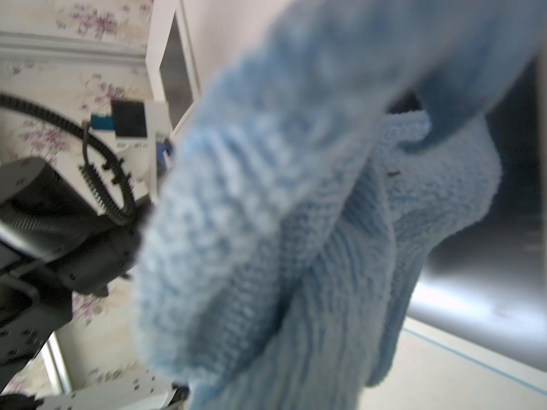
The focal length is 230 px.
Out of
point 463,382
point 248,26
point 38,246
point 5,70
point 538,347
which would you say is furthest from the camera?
point 5,70

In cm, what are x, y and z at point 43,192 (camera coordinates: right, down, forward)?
(-17.5, -0.8, 17.0)

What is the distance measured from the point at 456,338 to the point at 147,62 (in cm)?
83.6

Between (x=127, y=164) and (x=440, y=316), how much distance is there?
27.2cm

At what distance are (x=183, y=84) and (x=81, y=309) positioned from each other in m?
0.654

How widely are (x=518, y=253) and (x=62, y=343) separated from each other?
92.4cm

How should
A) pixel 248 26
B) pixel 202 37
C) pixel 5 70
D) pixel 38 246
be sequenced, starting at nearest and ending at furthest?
pixel 38 246 → pixel 248 26 → pixel 202 37 → pixel 5 70

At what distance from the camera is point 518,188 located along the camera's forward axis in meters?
0.101

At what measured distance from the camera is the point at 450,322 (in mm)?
136

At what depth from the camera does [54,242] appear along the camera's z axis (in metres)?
0.185

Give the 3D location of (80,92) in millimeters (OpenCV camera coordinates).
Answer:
(-548, -296, 636)

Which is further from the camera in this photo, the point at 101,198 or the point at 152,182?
the point at 152,182

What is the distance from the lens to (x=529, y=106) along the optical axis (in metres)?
0.093

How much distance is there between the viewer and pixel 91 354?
0.657 meters

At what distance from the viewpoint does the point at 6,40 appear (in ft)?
1.750

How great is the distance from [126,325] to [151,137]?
2.397ft

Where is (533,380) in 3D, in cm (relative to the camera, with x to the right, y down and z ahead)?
(12.3, 7.7, 11.2)

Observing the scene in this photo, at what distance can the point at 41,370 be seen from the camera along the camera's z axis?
23.15 inches

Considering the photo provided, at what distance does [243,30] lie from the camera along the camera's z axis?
0.778 feet

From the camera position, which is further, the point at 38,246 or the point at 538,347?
the point at 38,246

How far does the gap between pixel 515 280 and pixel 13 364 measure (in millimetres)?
389

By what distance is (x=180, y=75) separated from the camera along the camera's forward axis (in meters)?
0.432

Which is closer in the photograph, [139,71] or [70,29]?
[70,29]
